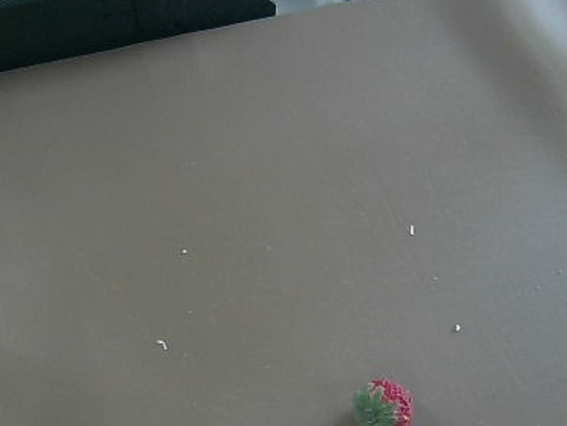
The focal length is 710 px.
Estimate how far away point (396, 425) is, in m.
0.38
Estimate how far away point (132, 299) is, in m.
0.43
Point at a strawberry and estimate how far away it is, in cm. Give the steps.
Pixel: (385, 405)
Edge pixels: (354, 407), (411, 407)
Size in the image = 411 - 354 = 57 px
Physical size: about 3.0 cm
Distance from the camera = focal length * physical size / size in the image = 710 * 3.0 / 57 = 37.4 cm
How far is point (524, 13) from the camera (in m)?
0.55
